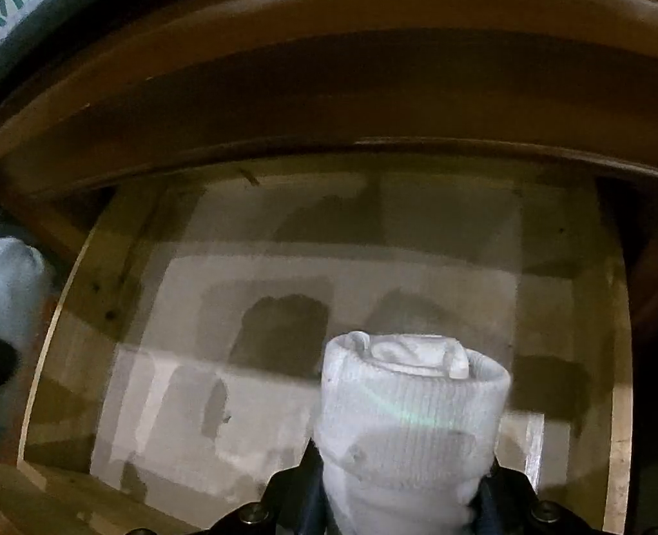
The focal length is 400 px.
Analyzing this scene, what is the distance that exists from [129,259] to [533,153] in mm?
317

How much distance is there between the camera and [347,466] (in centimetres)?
8.5

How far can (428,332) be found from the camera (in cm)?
23.1

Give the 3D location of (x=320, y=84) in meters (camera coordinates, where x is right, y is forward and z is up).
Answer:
(-0.004, 0.110, 0.055)

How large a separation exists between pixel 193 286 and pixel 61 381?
0.133 metres

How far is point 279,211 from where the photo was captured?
0.319 m

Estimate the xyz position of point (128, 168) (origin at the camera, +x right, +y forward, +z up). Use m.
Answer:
(-0.097, 0.171, 0.050)

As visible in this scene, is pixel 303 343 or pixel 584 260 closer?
pixel 584 260

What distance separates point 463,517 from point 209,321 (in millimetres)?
239

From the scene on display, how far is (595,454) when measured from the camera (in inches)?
5.04

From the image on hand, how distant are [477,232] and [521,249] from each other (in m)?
0.032

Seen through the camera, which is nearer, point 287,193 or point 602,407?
point 602,407

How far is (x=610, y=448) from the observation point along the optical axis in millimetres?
113

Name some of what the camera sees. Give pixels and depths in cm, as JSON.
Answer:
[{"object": "white roll", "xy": [410, 413], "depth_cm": 8.1}, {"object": "open drawer", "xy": [616, 413], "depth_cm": 11.9}]

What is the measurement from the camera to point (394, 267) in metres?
0.263

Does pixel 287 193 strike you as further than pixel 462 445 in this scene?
Yes

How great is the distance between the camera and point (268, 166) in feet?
1.089

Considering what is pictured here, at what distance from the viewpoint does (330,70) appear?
10.4 centimetres
